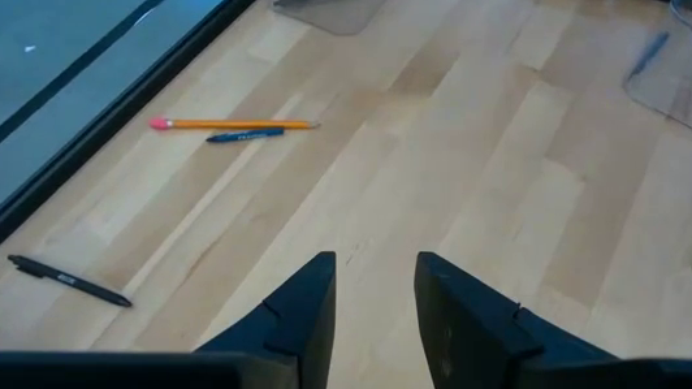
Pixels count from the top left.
> how far in front of the tool tip is the black pen at pixel (30, 267), along the approach
[mm]
around 271 mm
> What lateral offset do the fingertips have to make up to be aligned with the black pen at pixel (30, 267)? [mm]
left by 319 mm
